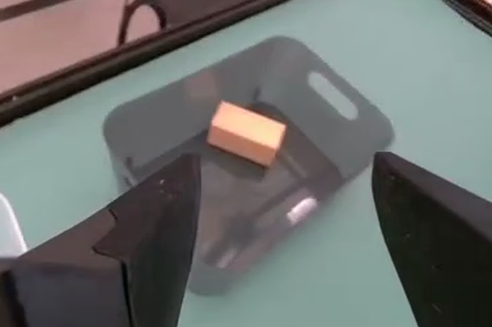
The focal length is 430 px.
Determine if the dark bin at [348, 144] is positioned left of the end effector.
Answer: nope
Quick check: fingertips to the dark bin, along the approach axis, how far?
Answer: 25.4 cm
